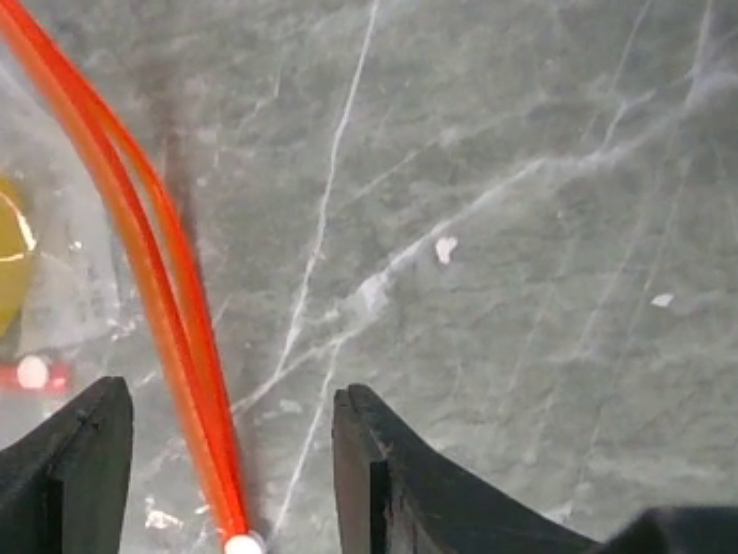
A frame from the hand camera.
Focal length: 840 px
The depth at the point at (x=26, y=120) is 371 millimeters.
The straight-line distance between the point at (x=651, y=381) and the point at (x=99, y=343) is 222 millimeters.
In this image, the depth of the point at (x=585, y=336) is roughly 309 millimeters.
In this image, the depth of the point at (x=651, y=381) is roughly 303 millimeters.
The distance of the point at (x=597, y=394) from the point at (x=332, y=93) is about 151 millimeters.
